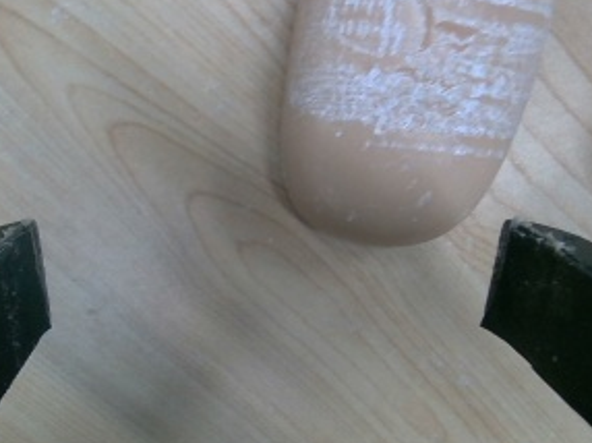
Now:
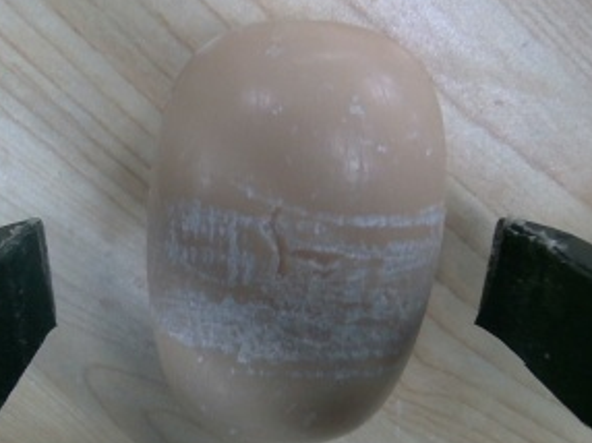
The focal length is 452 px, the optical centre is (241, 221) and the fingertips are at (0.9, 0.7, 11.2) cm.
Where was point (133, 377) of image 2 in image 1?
[233, 206]
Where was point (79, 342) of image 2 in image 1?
[188, 166]
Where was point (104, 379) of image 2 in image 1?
[205, 208]
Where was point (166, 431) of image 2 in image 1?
[254, 265]
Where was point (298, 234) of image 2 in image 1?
[445, 6]
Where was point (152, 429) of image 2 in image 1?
[241, 263]
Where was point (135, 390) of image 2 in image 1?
[233, 220]
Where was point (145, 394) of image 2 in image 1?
[242, 224]
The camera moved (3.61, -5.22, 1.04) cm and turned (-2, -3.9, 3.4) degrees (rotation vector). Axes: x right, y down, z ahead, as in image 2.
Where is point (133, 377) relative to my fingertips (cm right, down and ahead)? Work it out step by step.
Match in image 1: (233, 206)
Lens distortion: small
Without the rotation = (233, 206) rotated by (2, 3.9, -3.4) degrees = (262, 190)
Disparity in y = 190 - 377 = -187 px
Pixels from centre = 190 - 221 = -31 px
Depth = (focal length × move down - pixels from centre × move ahead) / disparity = (452 × (-5.22) - (-31) × 1.04) / (-187) = (-2359.44 - (-32.24)) / (-187) = -2327.2 / (-187) = 12.4 cm
Right of the camera = (x - centre x) × depth / focal length = (133 - 241) × 12.4 / 452 = -3.0 cm
Down from the camera = (y - centre y) × depth / focal length = (377 - 221) × 12.4 / 452 = 4.3 cm
Offset = (right, down, depth) - fingertips = (-3.0, 4.3, 12.4) - (0.9, 0.7, 11.2) = (-3.9, 3.6, 1.2) cm
Would closing now pinch that exact spot? no
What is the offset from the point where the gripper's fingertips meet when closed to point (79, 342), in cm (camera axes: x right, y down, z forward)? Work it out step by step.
Match in image 1: (188, 166)
Lens distortion: small
Without the rotation = (188, 166) rotated by (2, 3.9, -3.4) degrees = (215, 153)
Disparity in y = 153 - 342 = -189 px
Pixels from centre = 153 - 221 = -68 px
Depth = (focal length × move down - pixels from centre × move ahead) / disparity = (452 × (-5.22) - (-68) × 1.04) / (-189) = (-2359.44 - (-70.72)) / (-189) = -2288.72 / (-189) = 12.1 cm
Right of the camera = (x - centre x) × depth / focal length = (79 - 241) × 12.1 / 452 = -4.3 cm
Down from the camera = (y - centre y) × depth / focal length = (342 - 221) × 12.1 / 452 = 3.2 cm
Offset = (right, down, depth) - fingertips = (-4.3, 3.2, 12.1) - (0.9, 0.7, 11.2) = (-5.2, 2.5, 0.9) cm
Would closing now pinch that exact spot? no
